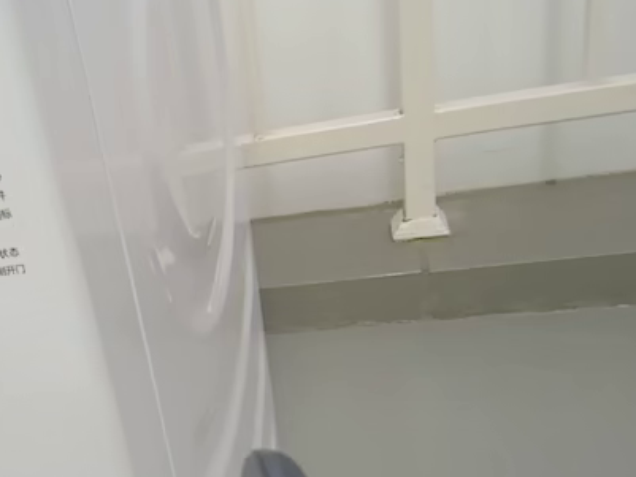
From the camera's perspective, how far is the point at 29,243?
0.24m

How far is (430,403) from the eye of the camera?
3.015ft

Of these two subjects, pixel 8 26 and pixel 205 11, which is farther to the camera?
pixel 205 11

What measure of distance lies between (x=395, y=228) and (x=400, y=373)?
0.719 feet

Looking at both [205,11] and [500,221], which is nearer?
[205,11]

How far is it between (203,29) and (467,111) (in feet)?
1.96

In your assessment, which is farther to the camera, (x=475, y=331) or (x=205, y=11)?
(x=475, y=331)

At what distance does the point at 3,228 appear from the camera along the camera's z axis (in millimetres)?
239

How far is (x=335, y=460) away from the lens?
83.0cm

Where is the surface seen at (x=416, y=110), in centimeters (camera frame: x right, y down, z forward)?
(10.8, -15.0, 105.2)

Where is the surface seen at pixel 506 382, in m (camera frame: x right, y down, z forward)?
(0.198, 0.161, 0.946)

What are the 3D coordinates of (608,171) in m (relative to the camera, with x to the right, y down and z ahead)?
(0.369, -0.082, 1.230)

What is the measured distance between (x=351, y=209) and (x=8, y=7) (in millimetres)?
977

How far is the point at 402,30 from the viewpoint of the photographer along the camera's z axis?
40.13 inches

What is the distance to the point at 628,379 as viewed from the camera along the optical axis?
3.078ft

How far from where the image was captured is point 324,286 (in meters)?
1.04

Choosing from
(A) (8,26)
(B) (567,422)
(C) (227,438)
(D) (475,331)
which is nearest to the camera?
(A) (8,26)

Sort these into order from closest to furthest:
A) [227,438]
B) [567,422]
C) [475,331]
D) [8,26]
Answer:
[8,26], [227,438], [567,422], [475,331]

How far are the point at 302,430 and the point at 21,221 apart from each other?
68.5 centimetres

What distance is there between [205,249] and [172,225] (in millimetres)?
84

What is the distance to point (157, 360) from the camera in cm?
32.5

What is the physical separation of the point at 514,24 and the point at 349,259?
32.7 centimetres

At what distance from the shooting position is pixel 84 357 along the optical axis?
0.853ft
